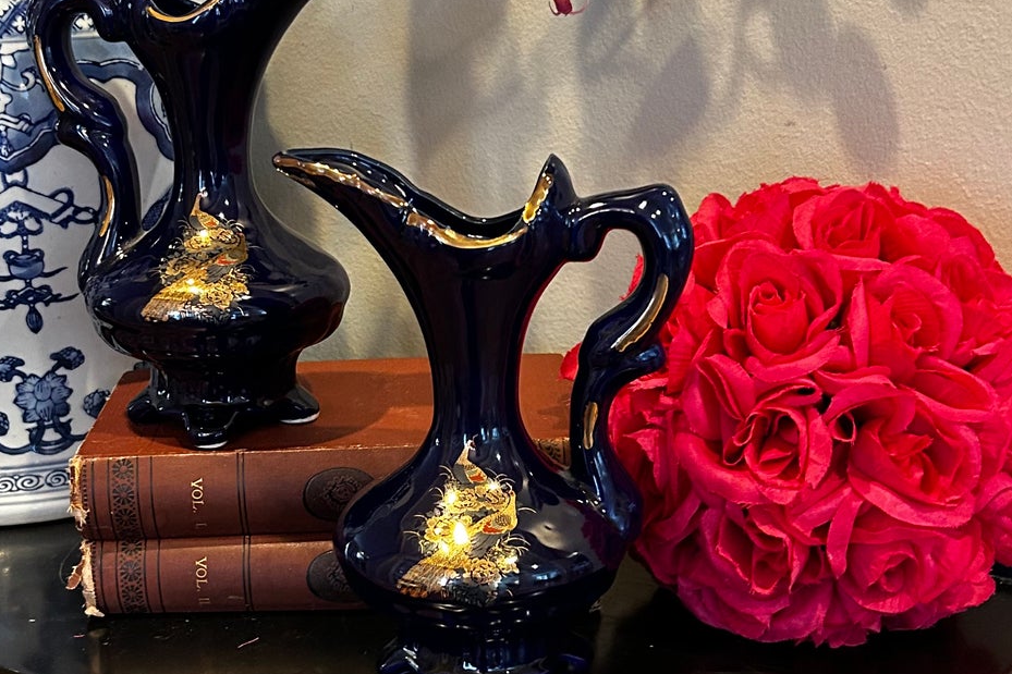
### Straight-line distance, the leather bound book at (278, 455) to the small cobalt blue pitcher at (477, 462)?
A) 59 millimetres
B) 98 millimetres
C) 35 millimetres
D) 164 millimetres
B) 98 millimetres

